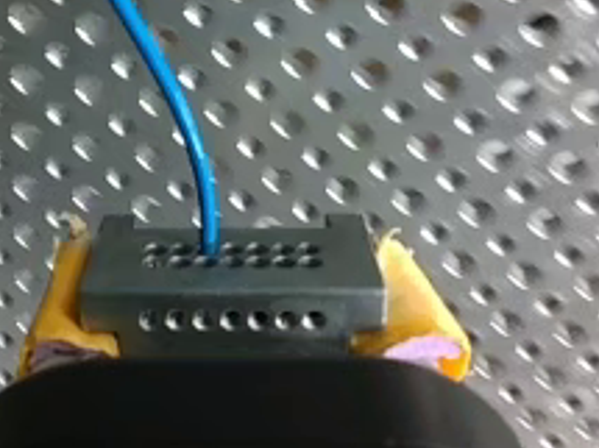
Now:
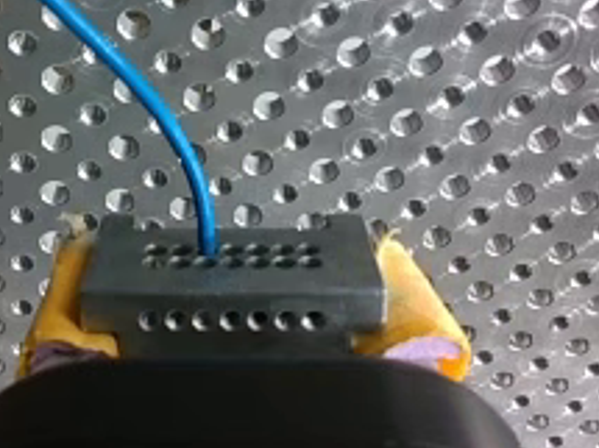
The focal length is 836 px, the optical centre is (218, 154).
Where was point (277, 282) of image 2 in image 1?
moved
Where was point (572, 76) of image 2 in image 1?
out of view
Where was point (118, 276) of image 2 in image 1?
on the gripper
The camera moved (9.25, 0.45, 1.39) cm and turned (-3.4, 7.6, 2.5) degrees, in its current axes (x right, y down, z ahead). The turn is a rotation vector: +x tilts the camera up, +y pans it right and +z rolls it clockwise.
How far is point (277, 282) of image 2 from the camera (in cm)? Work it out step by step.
Same point in image 1: it moved, so can't triangulate
Estimated depth ≈ 12.2 cm
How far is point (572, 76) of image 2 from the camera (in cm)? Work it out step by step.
Same point in image 1: out of view, so can't triangulate
Estimated depth ≈ 23.3 cm
